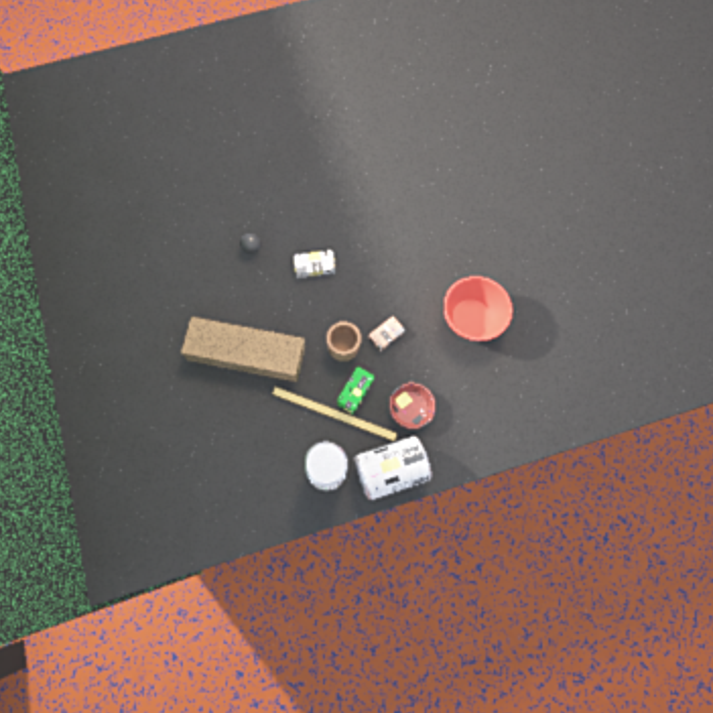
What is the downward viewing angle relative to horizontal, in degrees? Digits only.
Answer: 75
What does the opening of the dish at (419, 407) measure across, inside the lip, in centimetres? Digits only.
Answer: 7.4
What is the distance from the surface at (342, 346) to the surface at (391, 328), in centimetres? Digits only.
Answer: 9.5
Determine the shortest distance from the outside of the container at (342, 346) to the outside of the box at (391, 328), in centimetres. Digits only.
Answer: 2.0
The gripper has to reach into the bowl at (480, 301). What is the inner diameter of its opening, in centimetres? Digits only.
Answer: 11.3
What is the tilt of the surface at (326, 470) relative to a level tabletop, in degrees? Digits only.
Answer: 1
